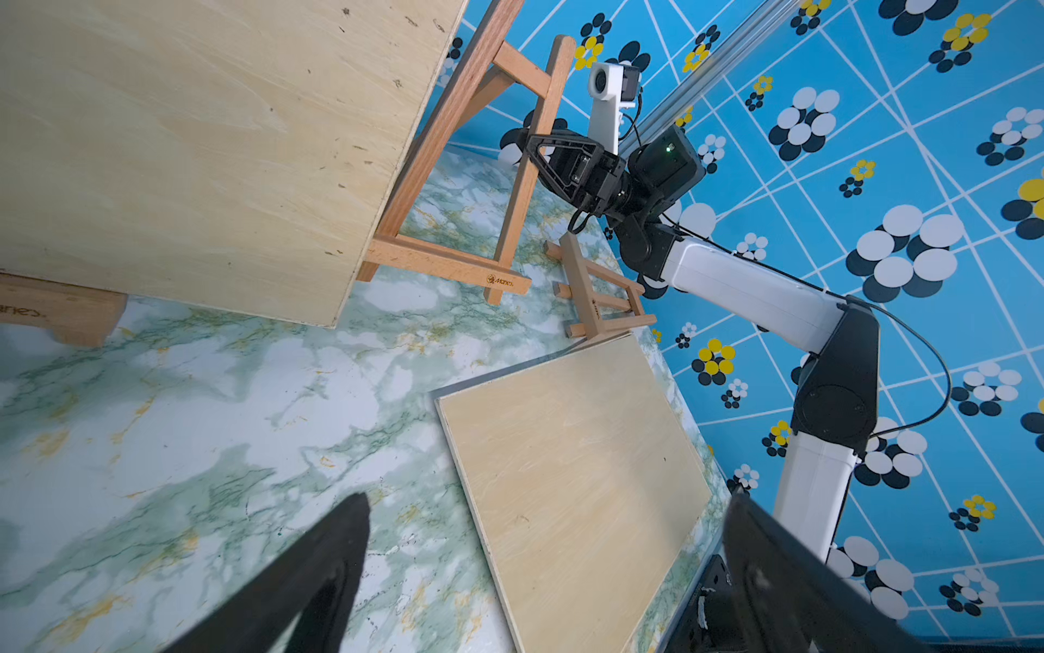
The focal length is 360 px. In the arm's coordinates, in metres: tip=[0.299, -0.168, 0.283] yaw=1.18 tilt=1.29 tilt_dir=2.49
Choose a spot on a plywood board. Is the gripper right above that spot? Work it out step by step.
Plywood board: at (198, 141)
Spot straight below the gripper: (277, 600)
Gap right in the image ≈ -0.149 m
Gap up in the image ≈ 0.172 m
Image right, in the arm's axes = (cos(yaw), sin(yaw)) = (cos(1.18), sin(1.18)) = (0.381, 0.925)
Image up, in the arm's axes = (-sin(yaw), cos(yaw)) = (-0.925, 0.381)
Move = gap right × image right + gap up × image up = -0.149 × (0.381, 0.925) + 0.172 × (-0.925, 0.381) = (-0.216, -0.072) m
Target = tip + move = (0.299, -0.168) + (-0.216, -0.072) = (0.083, -0.240) m
Distance to move = √((-0.216)² + (-0.072)²) = 0.228 m
Lined up (within 0.02 m)? 0.228 ≥ 0.02, so no
